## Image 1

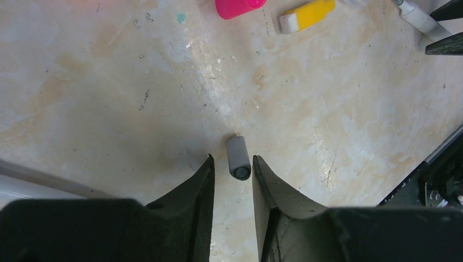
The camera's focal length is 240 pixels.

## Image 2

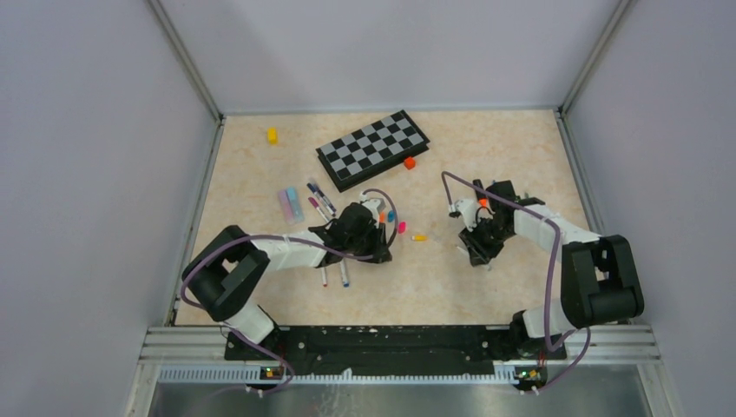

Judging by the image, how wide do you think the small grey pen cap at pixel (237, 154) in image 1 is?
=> The small grey pen cap at pixel (237, 154) in image 1 has a width of 13mm.
